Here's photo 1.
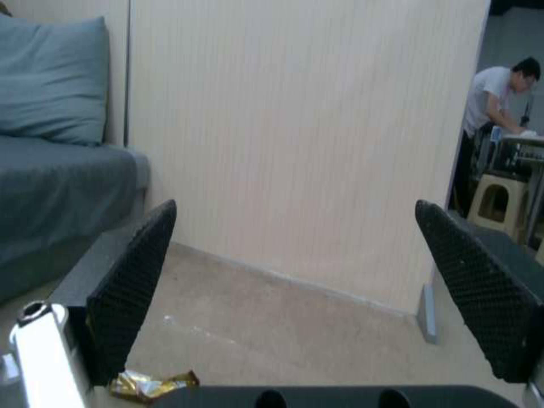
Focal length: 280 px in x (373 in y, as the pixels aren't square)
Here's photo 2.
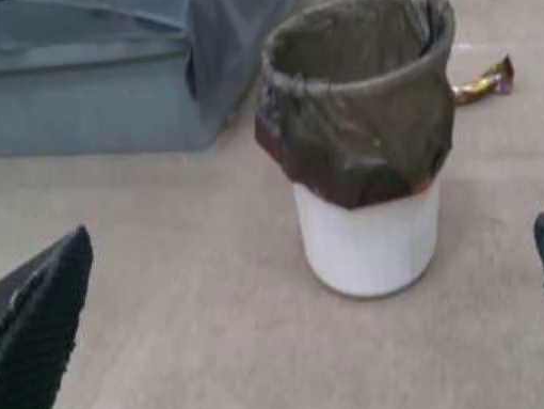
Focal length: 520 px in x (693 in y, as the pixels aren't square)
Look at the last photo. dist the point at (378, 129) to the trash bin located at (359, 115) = 27 millimetres
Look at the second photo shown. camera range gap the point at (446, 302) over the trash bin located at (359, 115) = 94 millimetres
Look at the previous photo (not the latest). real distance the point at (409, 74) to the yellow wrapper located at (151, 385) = 1035 millimetres
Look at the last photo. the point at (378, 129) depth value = 583 millimetres
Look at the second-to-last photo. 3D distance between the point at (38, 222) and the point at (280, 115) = 804 millimetres
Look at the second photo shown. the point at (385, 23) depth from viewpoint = 742 millimetres
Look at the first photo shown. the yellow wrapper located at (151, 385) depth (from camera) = 589 millimetres
